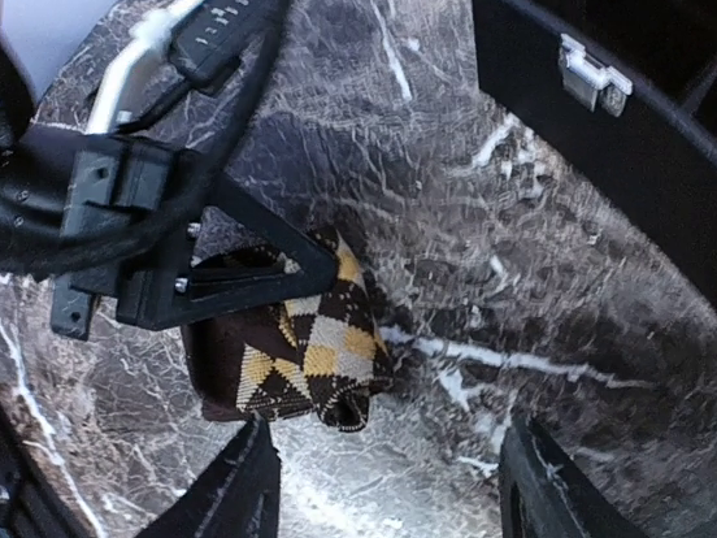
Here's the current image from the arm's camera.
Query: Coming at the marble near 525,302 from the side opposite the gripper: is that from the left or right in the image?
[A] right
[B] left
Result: A
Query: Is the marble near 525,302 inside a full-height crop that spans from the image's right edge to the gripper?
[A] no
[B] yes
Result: B
